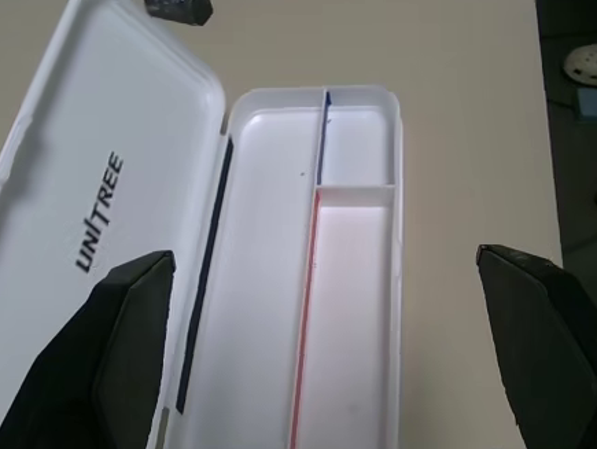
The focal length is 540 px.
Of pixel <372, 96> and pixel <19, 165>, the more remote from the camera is pixel <372, 96>.
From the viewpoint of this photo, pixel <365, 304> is 23.3 cm away.
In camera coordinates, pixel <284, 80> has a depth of 30.8 cm.
